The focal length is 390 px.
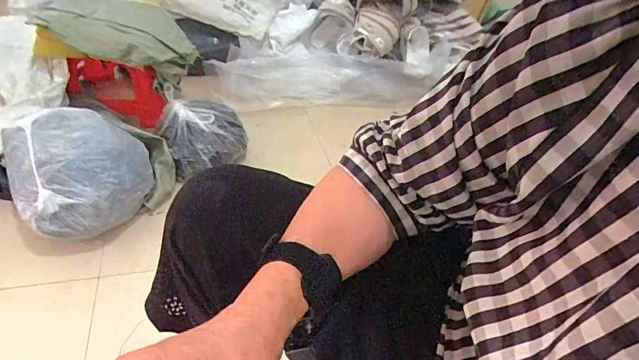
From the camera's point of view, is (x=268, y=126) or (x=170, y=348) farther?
(x=268, y=126)

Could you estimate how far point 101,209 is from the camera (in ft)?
2.640

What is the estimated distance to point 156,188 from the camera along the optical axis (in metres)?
0.967

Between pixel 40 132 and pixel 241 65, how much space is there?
62.8cm

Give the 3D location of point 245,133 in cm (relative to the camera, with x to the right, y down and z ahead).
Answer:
(-21.2, -13.3, 110.2)

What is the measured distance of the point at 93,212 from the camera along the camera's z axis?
0.788 meters

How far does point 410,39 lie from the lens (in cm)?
140.0

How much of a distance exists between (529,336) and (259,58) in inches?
46.47

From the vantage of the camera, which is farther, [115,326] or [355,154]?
[115,326]

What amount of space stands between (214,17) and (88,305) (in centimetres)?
97.4

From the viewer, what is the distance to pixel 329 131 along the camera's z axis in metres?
1.236

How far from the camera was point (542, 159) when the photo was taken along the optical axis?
0.210m

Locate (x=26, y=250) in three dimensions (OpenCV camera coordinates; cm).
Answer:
(-65.4, 15.7, 83.2)

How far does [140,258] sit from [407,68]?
1004mm

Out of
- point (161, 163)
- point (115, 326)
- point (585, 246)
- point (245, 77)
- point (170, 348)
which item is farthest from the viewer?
point (245, 77)

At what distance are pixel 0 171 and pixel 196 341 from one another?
3.314 feet

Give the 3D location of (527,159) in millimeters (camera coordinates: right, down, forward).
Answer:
(111, -11, 216)

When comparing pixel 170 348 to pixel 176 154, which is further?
pixel 176 154

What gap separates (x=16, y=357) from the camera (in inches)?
25.98

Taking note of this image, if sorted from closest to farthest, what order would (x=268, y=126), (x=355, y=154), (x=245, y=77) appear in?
(x=355, y=154)
(x=268, y=126)
(x=245, y=77)

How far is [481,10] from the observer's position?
5.539 feet

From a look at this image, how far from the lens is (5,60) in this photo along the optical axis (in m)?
1.058

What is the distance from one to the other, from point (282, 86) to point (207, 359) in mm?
1176
